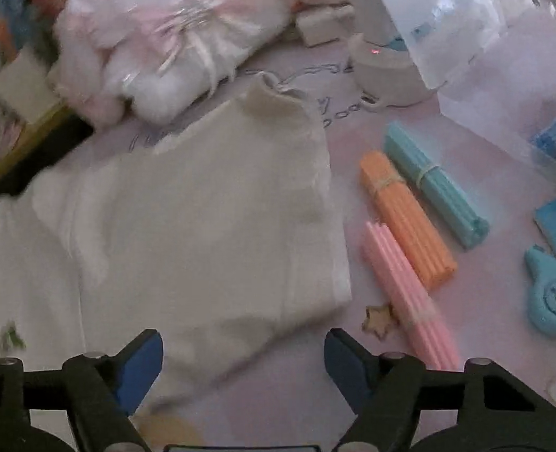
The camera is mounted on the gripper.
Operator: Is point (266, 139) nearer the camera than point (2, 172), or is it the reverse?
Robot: point (266, 139)
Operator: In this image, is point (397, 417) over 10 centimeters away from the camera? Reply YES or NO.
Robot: NO
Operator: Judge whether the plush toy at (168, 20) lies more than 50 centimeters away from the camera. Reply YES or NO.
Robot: NO
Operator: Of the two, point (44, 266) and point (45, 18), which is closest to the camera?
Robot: point (44, 266)
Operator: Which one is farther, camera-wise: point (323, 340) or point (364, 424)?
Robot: point (323, 340)
